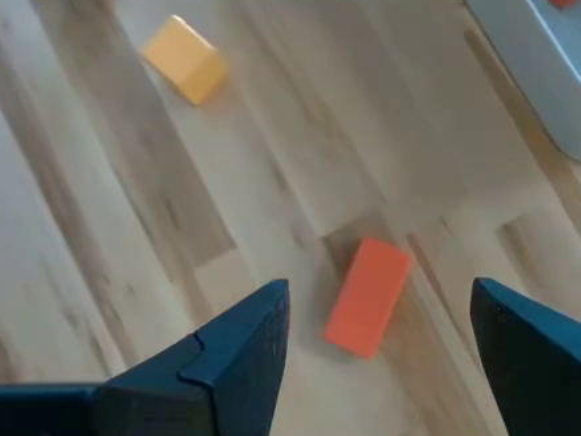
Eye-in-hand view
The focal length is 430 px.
[request] Before the grasp: does the orange bar seen at x=367, y=298 fit within a 2 in grip aperture? (yes/no)
[reply] yes
[request] How far is the orange bar seen at x=367, y=298 from me, looking through this camera? A rough figure will do. Tell me briefly.
[reply] That's 9 in.
